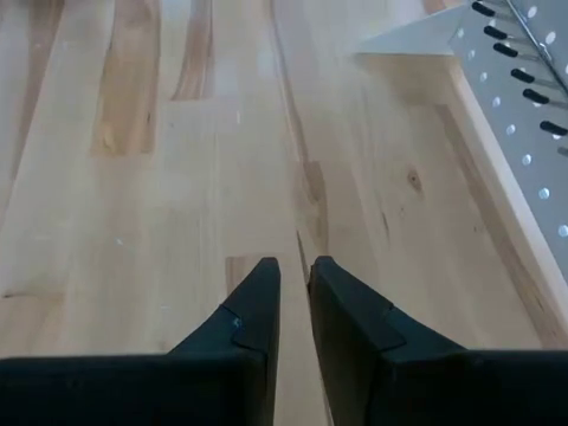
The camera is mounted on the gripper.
Let me check the distance from the spot at (316, 184) to the spot at (167, 191). Answer in millimeters. Tell me briefly. Answer: distance from the spot at (316, 184) to the spot at (167, 191) is roughly 96 millimeters
Is the spot at (263, 113) more remote from the camera than the spot at (167, 191)? Answer: yes
Estimate the camera's range to the spot at (483, 250). Answer in millimeters. Tell me briefly. Answer: In this image, the depth of the spot at (483, 250) is roughly 236 millimeters.
What depth does the camera see the spot at (316, 184) at in millimeters? Tell me briefly. Answer: Along the camera's viewing axis, the spot at (316, 184) is 253 millimeters out.
